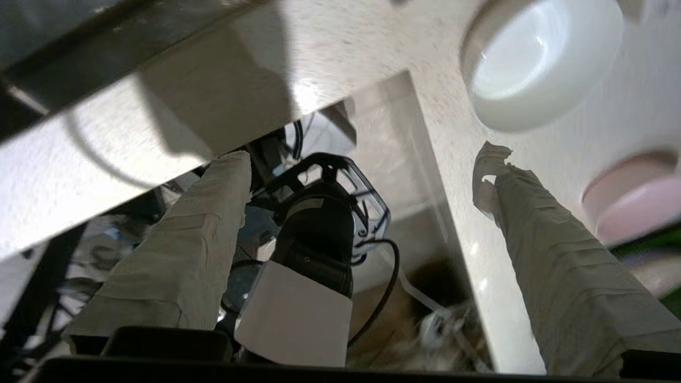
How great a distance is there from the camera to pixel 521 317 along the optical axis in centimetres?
74.8

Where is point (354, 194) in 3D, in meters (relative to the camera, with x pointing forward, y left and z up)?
(0.445, -0.018, -0.004)

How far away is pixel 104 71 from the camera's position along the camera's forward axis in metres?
0.461

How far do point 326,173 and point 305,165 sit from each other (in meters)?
0.028

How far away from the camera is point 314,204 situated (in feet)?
1.279

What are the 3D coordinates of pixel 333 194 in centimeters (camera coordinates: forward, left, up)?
(41.3, 0.9, -0.4)

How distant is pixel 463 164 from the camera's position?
0.400 m

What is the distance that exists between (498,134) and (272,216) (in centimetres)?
27.5

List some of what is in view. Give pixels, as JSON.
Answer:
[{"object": "speckled counter", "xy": [370, 39]}, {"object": "white bowl", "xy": [538, 61]}]

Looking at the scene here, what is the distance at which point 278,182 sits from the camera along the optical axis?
16.37 inches

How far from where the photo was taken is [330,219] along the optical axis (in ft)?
1.228

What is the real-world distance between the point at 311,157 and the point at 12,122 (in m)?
0.431

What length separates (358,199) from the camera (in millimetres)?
448

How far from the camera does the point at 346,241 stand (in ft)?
1.218
